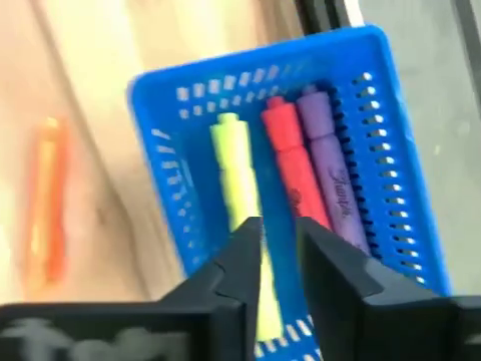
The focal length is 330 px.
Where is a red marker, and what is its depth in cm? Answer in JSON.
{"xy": [285, 150], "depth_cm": 18.2}
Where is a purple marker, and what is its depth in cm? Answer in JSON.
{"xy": [325, 150], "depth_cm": 18.5}
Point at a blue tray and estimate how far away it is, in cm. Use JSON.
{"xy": [401, 159], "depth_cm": 15.5}
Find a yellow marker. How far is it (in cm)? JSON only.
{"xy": [234, 191], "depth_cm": 17.2}
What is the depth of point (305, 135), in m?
0.187
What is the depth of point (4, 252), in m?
0.161
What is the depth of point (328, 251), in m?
0.079
